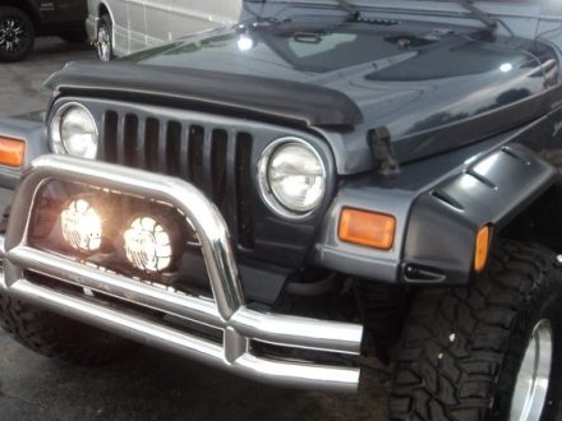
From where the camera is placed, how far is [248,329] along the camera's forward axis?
7.04 feet

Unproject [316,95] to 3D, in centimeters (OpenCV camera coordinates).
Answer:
(10, -31, 223)

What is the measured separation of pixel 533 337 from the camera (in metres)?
2.53

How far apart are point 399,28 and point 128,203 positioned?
53.8 inches

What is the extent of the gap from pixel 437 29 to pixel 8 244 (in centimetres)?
177

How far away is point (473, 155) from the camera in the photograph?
2.54m

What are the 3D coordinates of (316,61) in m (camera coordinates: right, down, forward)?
(0.12, -0.50, 2.74)

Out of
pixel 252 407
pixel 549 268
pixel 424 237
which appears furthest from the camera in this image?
pixel 252 407

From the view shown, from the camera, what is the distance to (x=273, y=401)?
10.2 feet

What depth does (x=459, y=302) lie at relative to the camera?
90.1 inches

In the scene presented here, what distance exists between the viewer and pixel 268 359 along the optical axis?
222 cm

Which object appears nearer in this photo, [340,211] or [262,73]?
[340,211]

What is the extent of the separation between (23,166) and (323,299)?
1108 millimetres

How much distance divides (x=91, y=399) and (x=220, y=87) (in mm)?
1425

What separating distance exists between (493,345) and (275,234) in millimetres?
671

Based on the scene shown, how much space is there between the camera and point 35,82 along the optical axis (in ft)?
34.9

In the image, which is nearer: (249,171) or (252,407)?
(249,171)

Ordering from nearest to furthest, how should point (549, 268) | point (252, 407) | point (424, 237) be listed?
point (424, 237), point (549, 268), point (252, 407)

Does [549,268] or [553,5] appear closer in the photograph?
[549,268]

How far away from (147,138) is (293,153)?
500 millimetres

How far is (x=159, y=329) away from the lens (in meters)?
2.37

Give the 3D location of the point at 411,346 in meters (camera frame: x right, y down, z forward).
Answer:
(0.36, 0.38, 2.29)

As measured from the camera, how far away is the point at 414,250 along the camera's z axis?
2.07 metres
